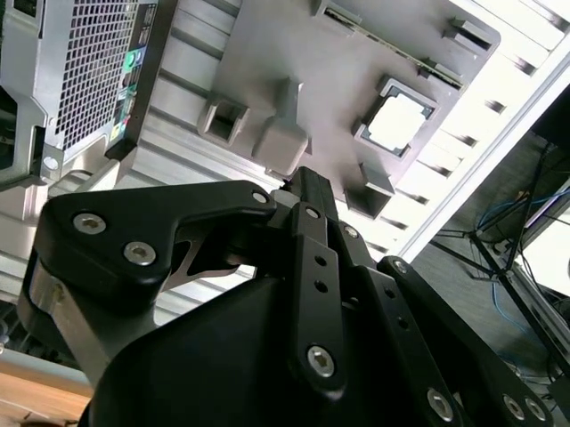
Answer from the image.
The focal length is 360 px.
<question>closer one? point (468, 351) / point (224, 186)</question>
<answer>Point (468, 351).</answer>
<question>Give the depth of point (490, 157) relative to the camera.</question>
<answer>37.0 centimeters.</answer>
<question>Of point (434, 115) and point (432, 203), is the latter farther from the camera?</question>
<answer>Yes.</answer>
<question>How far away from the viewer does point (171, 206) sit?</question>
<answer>9.0 centimeters.</answer>
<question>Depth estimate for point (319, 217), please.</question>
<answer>12.5 centimeters.</answer>
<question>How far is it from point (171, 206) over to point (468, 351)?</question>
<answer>8.4 centimeters.</answer>
